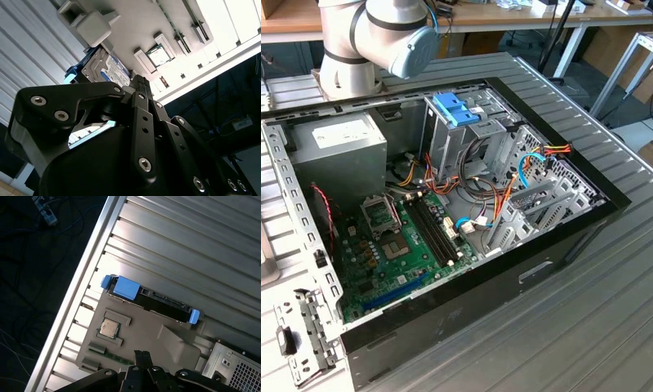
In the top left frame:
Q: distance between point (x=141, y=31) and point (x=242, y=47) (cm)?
20.4 centimetres.
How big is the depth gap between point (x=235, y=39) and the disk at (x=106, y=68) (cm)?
6.2 centimetres.
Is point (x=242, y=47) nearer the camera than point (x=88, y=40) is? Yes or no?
No.
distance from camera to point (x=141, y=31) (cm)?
29.9 centimetres.
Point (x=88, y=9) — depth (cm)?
28.4 centimetres.
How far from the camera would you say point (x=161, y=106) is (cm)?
13.2 centimetres.
